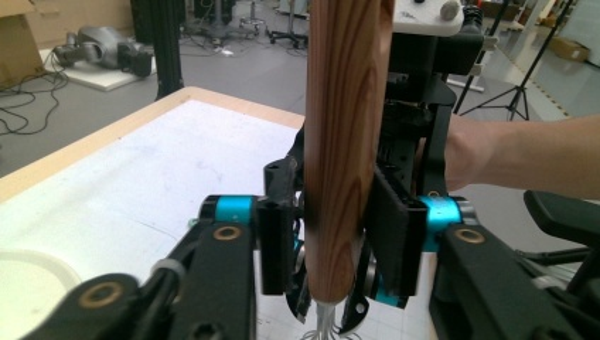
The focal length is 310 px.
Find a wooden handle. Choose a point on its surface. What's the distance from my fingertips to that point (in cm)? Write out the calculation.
Where the fingertips would meet: pixel (328, 186), depth ≈ 11.2 cm
Wooden handle: pixel (351, 24), depth ≈ 6.9 cm
Ahead = object depth - fingertip depth = 6.9 - 11.2 = -4.3 cm
Right of the fingertips ≈ 0.1 cm
Down from the fingertips ≈ -3.9 cm
Distance = √(ahead² + right² + down²) = √((-4.3)² + 0.1² + (-3.9)²) = 5.8 cm
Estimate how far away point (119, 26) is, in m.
2.761
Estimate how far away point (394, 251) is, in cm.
7.5
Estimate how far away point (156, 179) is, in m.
0.435
